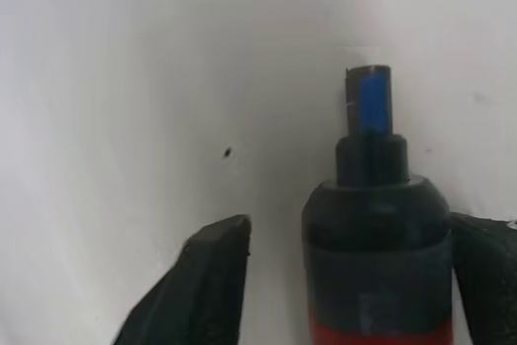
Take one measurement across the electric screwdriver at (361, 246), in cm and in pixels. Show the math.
Real size ≈ 3.2 cm
Edges: (304, 246), (451, 246)
Size in pixels = 451 − 304 = 147 px
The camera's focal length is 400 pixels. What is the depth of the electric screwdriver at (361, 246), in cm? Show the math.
Depth = focal length × real size ÷ size in pixels = 400 × 3.2 ÷ 147 = 8.7 cm
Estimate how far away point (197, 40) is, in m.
0.101
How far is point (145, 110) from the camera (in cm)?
10.6
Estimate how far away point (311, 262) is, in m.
0.088
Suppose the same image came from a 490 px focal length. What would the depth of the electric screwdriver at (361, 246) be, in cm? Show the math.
Depth = focal length × real size ÷ size in pixels = 490 × 3.2 ÷ 147 = 10.7 cm
